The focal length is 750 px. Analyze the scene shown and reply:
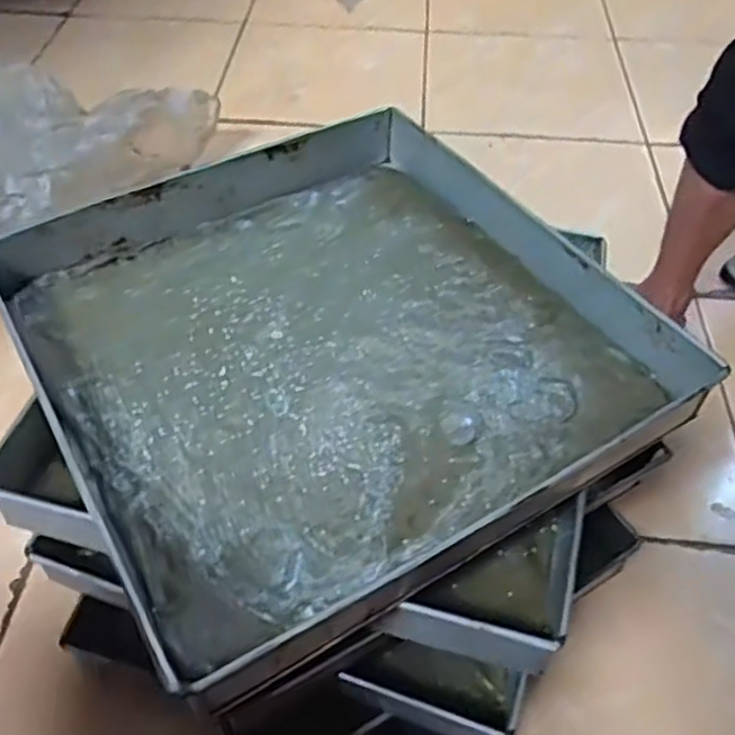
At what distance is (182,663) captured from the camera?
42.5 cm

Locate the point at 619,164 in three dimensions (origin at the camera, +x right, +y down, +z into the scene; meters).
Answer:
(0.419, -0.337, 1.271)

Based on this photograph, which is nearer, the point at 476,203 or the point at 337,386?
the point at 337,386

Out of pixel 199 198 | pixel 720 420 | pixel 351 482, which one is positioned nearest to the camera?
pixel 351 482

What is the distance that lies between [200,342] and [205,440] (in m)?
0.10

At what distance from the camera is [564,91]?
1598mm

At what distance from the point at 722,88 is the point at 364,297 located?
471mm

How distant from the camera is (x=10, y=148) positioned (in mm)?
972

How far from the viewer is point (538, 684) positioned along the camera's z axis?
70.8 centimetres

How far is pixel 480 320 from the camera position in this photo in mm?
623

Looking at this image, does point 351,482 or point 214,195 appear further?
point 214,195

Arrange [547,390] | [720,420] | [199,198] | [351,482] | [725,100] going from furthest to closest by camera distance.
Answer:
[720,420] → [725,100] → [199,198] → [547,390] → [351,482]

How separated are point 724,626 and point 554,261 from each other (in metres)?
0.43

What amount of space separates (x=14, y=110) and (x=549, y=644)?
3.567 feet

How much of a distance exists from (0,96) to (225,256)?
0.70m

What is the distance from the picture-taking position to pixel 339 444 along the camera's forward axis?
0.54 meters

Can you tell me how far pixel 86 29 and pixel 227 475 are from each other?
1.51 metres

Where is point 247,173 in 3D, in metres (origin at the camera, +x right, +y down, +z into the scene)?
(-0.114, -0.182, 0.703)

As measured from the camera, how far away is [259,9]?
1.76 metres

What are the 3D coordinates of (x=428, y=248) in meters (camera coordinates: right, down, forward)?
(0.055, -0.109, 0.688)

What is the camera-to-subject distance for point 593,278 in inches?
23.36

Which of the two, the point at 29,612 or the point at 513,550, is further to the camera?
the point at 29,612

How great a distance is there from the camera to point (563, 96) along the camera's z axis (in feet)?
5.25
